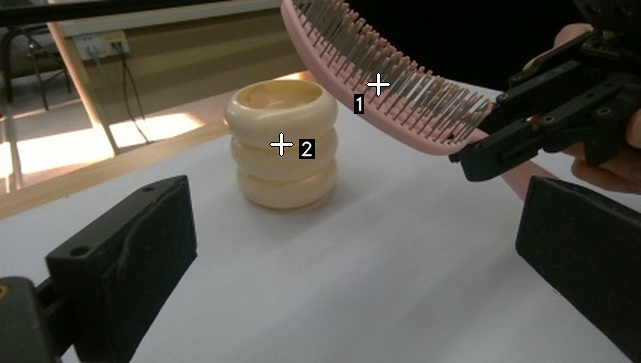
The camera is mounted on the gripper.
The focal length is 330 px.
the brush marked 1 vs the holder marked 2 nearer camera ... brush
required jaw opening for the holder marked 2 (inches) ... 3.9
